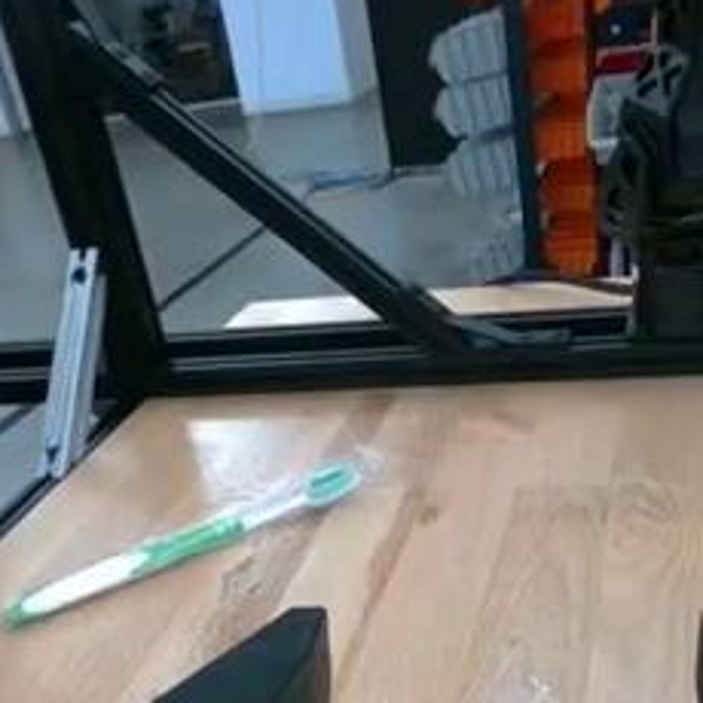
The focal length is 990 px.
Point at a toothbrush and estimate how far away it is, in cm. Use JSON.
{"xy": [206, 536], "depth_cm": 49.6}
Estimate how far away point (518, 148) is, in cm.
250.2
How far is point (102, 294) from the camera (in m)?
0.639
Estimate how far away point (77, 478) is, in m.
0.591
